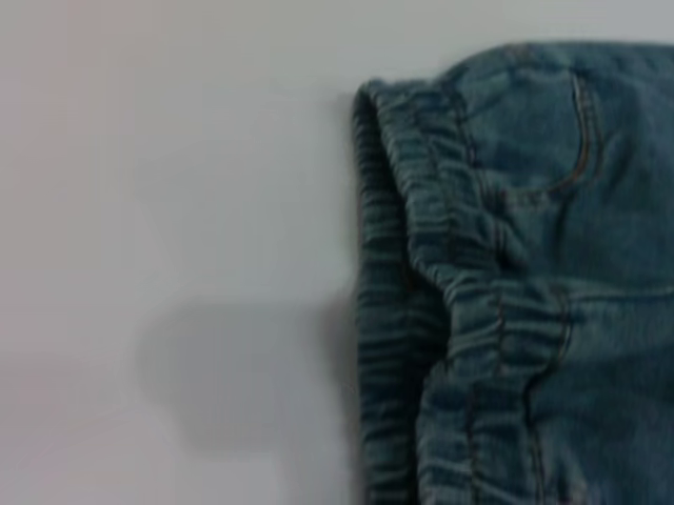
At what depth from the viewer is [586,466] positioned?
0.779 ft

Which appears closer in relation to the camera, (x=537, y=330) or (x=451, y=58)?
(x=537, y=330)

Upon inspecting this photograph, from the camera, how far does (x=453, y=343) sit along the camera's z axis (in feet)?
0.778

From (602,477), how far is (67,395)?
192mm

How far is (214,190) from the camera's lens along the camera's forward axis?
26.8 centimetres

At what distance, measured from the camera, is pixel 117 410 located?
0.218 meters

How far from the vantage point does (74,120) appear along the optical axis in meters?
0.274

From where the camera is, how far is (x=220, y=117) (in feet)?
0.947

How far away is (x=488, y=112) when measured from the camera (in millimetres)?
304

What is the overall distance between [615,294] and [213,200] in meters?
0.167

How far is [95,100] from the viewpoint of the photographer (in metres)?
0.281

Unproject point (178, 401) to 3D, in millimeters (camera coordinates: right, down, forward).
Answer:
(-52, 51, 223)

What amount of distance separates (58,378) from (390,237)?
0.133m

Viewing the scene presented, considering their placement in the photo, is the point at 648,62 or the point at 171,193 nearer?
the point at 171,193

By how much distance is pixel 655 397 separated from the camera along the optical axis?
0.254 meters

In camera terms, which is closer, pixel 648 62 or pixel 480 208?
pixel 480 208

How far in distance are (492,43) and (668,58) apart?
106 mm

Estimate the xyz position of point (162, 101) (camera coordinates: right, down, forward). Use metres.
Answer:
(-0.074, -0.069, 0.288)

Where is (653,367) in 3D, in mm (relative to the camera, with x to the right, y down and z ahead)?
(128, 44, 256)

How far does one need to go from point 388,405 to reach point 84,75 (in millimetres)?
195

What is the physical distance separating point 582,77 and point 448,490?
228 millimetres
